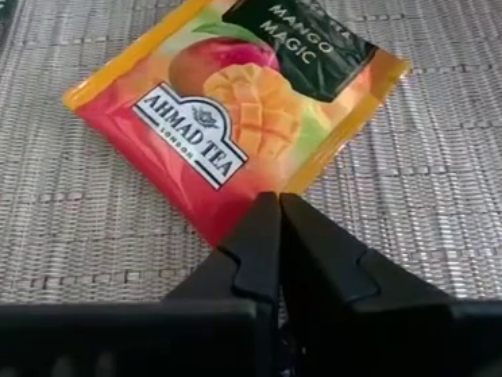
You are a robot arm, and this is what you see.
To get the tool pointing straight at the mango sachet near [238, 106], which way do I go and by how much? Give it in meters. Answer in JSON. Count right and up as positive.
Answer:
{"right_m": -0.012, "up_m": 0.022}
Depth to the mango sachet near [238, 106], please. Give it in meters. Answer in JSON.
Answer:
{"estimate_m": 0.118}
